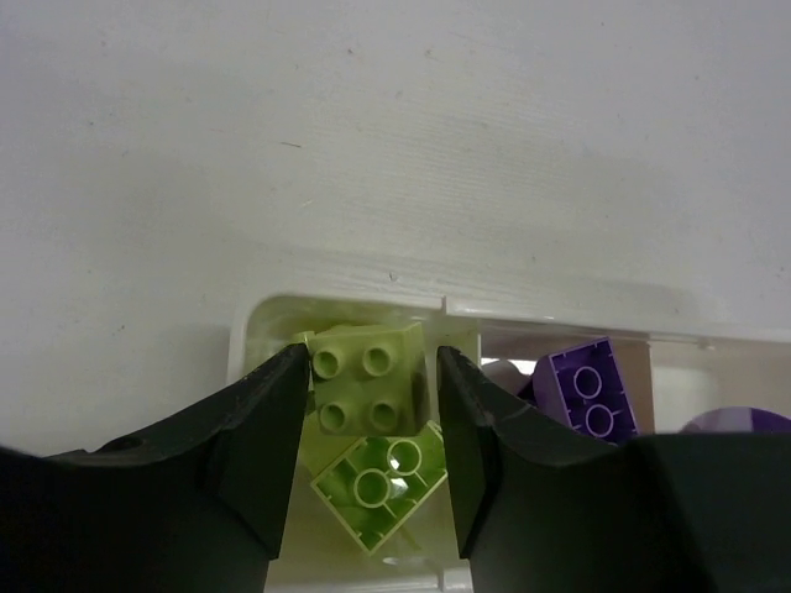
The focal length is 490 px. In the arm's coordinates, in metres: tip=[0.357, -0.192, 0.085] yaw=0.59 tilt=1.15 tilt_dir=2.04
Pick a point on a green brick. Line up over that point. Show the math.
Green brick: pixel (368, 367)
Spot straight below the gripper: (379, 356)
Offset right in the picture: about -0.003 m
Offset up in the picture: about -0.003 m
Picture right, in the arm's axes = (cos(yaw), sin(yaw)) = (cos(0.59), sin(0.59)) = (0.831, 0.556)
Picture up, in the arm's axes = (-sin(yaw), cos(yaw)) = (-0.556, 0.831)
Move = offset right * picture right + offset up * picture up = -0.003 * (0.831, 0.556) + (-0.003) * (-0.556, 0.831) = (-0.001, -0.004) m
New position = tip + move = (0.357, -0.192) + (-0.001, -0.004) = (0.356, -0.196) m
Distance to move = sqrt((-0.001)^2 + (-0.004)^2) = 0.004 m
Already lined up (within 0.02 m)? 0.004 < 0.02, so yes
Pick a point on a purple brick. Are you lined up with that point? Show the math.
Purple brick: pixel (577, 386)
Spot straight below the gripper: (379, 356)
Offset right in the picture: about 0.093 m
Offset up in the picture: about -0.005 m
Picture right, in the arm's axes = (cos(yaw), sin(yaw)) = (cos(0.59), sin(0.59)) = (0.831, 0.556)
Picture up, in the arm's axes = (-sin(yaw), cos(yaw)) = (-0.556, 0.831)
Move = offset right * picture right + offset up * picture up = 0.093 * (0.831, 0.556) + (-0.005) * (-0.556, 0.831) = (0.080, 0.048) m
New position = tip + move = (0.357, -0.192) + (0.080, 0.048) = (0.437, -0.144) m
Distance to move = sqrt(0.080^2 + 0.048^2) = 0.093 m
Lined up (within 0.02 m)? 0.093 >= 0.02, so no
